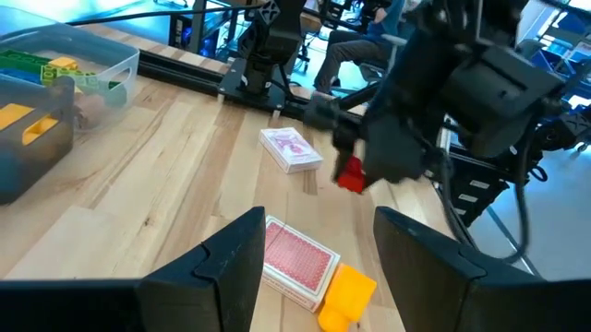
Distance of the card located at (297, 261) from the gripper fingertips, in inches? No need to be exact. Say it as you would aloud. Eight inches.
